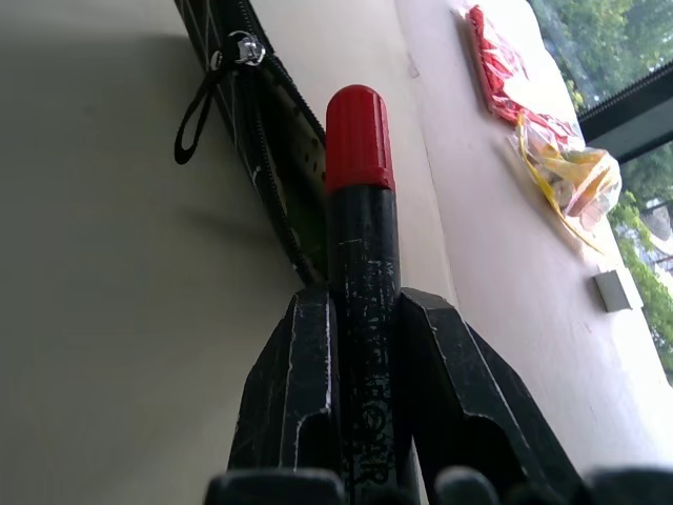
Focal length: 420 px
Find the red marker. Give the pixel, then the depth in cm.
(361, 211), 9.7cm

